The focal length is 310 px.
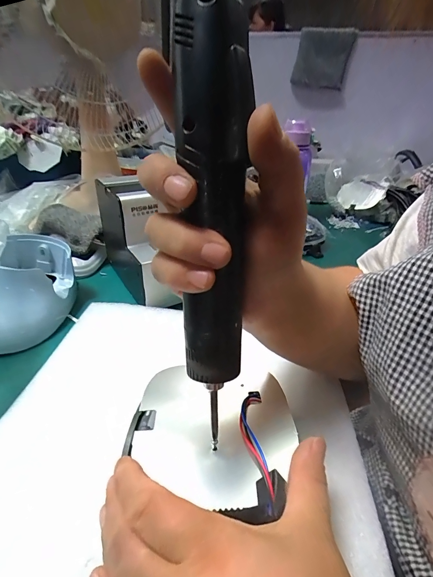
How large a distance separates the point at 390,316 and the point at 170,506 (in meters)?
0.180

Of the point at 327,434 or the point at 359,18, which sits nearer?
the point at 327,434

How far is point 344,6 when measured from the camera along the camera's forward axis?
78.6cm

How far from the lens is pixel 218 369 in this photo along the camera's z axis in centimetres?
17.8

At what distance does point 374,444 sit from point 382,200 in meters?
0.624

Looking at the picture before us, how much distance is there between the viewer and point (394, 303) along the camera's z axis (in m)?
0.216

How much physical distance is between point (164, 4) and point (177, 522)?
33.2 cm

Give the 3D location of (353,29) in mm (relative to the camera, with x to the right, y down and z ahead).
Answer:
(366, -692, 839)

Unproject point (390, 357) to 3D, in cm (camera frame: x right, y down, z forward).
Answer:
(11.8, 4.7, 21.2)

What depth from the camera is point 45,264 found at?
1.496ft

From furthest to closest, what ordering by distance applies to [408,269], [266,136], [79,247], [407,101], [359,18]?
[407,101] → [359,18] → [79,247] → [408,269] → [266,136]

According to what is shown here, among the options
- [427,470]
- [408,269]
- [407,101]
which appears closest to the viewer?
[427,470]

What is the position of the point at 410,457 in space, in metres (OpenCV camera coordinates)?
(0.127, 0.111, 0.205)

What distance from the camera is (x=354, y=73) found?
87.4 cm

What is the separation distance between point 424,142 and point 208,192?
109.6 centimetres

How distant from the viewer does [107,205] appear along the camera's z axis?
508mm

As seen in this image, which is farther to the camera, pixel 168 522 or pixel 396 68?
pixel 396 68

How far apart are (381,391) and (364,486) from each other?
0.245 feet

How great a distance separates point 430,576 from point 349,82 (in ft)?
3.443

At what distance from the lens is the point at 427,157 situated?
3.146 feet

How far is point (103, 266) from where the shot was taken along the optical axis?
0.531 m

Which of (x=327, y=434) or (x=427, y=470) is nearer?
(x=427, y=470)

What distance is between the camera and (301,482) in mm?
178
